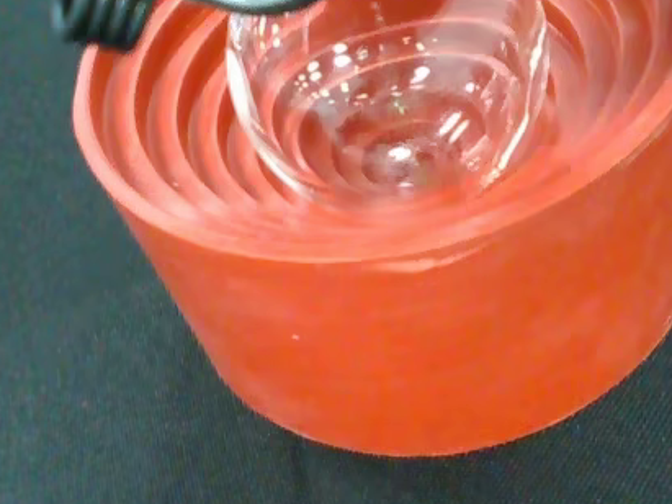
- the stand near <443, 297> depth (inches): 4.9
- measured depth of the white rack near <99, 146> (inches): not in this picture
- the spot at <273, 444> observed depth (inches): 6.4
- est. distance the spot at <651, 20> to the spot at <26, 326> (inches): 5.0
